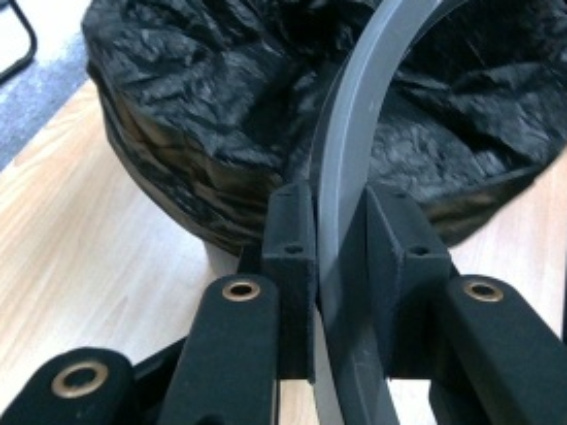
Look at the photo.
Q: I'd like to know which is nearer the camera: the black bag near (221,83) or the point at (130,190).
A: the black bag near (221,83)
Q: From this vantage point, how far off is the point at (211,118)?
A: 19.2 cm
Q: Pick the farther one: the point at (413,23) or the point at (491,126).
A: the point at (491,126)
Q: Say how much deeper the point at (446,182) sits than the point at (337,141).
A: 7.7 cm
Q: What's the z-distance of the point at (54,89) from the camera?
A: 133.0 cm
